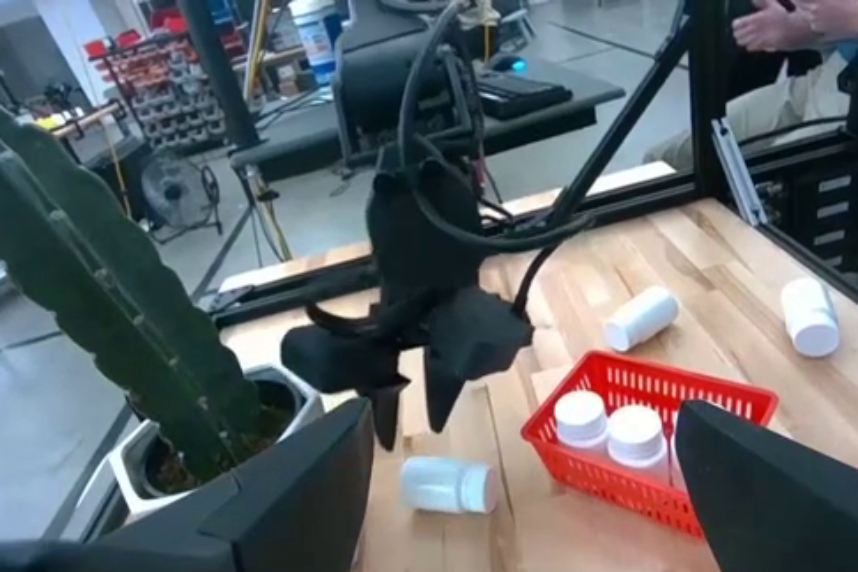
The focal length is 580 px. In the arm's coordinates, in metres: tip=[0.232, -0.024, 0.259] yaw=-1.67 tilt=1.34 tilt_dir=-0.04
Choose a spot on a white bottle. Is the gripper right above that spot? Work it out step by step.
White bottle: at (448, 486)
Spot straight below the gripper: below the image
Offset right in the image ~ -0.085 m
Offset up in the image ~ 0.194 m
Image right, in the arm's axes = (cos(yaw), sin(yaw)) = (cos(-1.67), sin(-1.67)) = (-0.099, -0.995)
Image up, in the arm's axes = (-sin(yaw), cos(yaw)) = (0.995, -0.099)
Move = offset right * image right + offset up * image up = -0.085 * (-0.099, -0.995) + 0.194 * (0.995, -0.099) = (0.201, 0.065) m
Goal = tip + move = (0.232, -0.024) + (0.201, 0.065) = (0.433, 0.041) m
Length of the move = sqrt(0.201**2 + 0.065**2) = 0.211 m
Lined up (within 0.02 m)? 0.211 >= 0.02, so no
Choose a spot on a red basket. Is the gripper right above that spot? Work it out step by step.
Red basket: at (630, 381)
Spot straight below the gripper: below the image
Offset right in the image ~ 0.058 m
Offset up in the image ~ 0.263 m
Image right, in the arm's axes = (cos(yaw), sin(yaw)) = (cos(-1.67), sin(-1.67)) = (-0.099, -0.995)
Image up, in the arm's axes = (-sin(yaw), cos(yaw)) = (0.995, -0.099)
Move = offset right * image right + offset up * image up = 0.058 * (-0.099, -0.995) + 0.263 * (0.995, -0.099) = (0.256, -0.084) m
Goal = tip + move = (0.232, -0.024) + (0.256, -0.084) = (0.488, -0.108) m
Length of the move = sqrt(0.256**2 + (-0.084)**2) = 0.269 m
Lined up (within 0.02 m)? 0.269 >= 0.02, so no
